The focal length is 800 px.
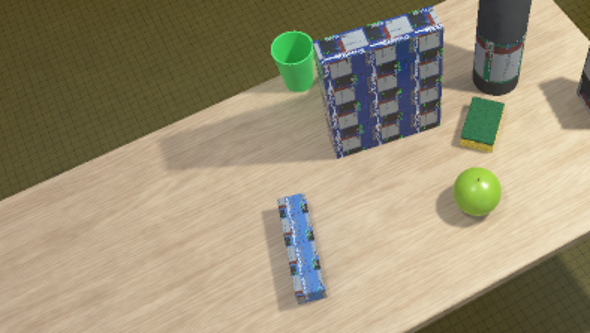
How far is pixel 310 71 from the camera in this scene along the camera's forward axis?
1501mm

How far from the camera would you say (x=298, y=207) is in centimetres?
137.9

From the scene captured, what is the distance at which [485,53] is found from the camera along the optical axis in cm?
138.8

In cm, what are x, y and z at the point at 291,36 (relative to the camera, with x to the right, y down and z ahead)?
(-0.5, -24.2, 149.7)

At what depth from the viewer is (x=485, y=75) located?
1440 millimetres

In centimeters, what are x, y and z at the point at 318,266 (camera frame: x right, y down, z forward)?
(4.0, 16.1, 132.1)

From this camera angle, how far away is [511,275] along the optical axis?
131.4 cm

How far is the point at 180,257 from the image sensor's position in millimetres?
1404

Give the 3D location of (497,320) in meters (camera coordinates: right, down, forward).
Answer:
(0.494, 0.372, 1.937)

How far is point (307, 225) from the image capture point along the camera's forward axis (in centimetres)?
136.0

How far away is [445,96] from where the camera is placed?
1.495 m

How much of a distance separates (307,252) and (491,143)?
1.239 feet

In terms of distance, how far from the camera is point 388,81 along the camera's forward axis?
1302 millimetres
